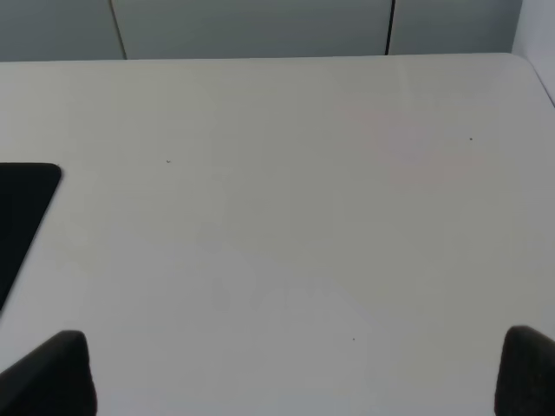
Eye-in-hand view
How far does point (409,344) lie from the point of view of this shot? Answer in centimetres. Roughly 39.0 cm.
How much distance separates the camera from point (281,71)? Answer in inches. About 24.2 in.
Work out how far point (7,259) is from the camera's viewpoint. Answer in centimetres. Its depth is about 44.1 cm.
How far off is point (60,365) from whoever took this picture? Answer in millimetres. Roughly 110 mm.
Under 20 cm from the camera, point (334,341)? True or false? false
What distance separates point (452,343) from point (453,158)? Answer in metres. About 0.203 m, straight-line.
